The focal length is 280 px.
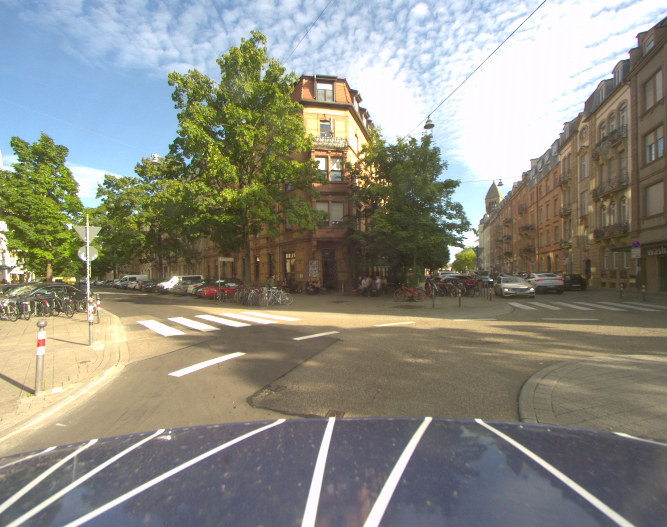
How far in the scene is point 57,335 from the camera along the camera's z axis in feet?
28.0

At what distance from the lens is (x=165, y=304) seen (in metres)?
18.9

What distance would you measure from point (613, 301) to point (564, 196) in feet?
75.9

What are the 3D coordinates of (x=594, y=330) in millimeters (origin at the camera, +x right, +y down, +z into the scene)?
(7255, 1883, 7886)

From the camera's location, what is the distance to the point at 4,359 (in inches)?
231

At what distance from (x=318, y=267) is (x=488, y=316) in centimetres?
1455

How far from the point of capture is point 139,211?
104 ft

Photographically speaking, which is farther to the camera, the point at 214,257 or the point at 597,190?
the point at 214,257

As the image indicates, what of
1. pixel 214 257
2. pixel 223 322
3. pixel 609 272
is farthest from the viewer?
pixel 214 257

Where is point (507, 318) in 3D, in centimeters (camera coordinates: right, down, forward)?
(646, 205, 1054)

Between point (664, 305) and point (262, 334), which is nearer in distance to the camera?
point (262, 334)

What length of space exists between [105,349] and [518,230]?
2382 inches

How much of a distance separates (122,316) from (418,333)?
1337cm

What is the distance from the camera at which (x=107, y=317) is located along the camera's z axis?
12.7 m

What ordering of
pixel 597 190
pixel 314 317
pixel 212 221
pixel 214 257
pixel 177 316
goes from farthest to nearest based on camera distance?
pixel 214 257 > pixel 597 190 > pixel 212 221 > pixel 177 316 > pixel 314 317

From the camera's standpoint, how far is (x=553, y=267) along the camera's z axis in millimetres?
36000

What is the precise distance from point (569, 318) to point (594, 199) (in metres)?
22.5

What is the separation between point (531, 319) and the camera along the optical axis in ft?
33.0

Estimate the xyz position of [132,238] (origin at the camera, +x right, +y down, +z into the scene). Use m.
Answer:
(-21.76, -2.64, 30.80)

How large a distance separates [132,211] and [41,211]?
17648 mm

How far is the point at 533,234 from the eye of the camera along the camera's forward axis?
1657 inches

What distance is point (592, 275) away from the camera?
26235mm

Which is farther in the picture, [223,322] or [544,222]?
[544,222]
